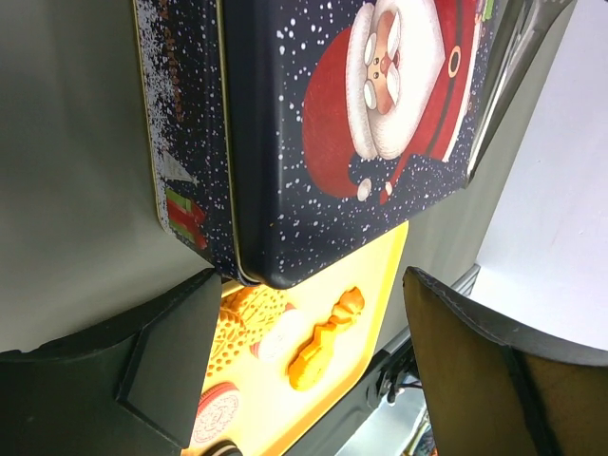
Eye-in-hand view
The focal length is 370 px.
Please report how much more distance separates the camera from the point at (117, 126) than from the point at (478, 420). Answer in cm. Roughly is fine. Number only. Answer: 5
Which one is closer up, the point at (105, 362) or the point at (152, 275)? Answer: point at (105, 362)
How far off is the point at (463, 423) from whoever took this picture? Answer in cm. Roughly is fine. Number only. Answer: 9
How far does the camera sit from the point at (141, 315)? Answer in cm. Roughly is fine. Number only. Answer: 9
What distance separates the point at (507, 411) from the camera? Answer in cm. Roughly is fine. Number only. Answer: 7
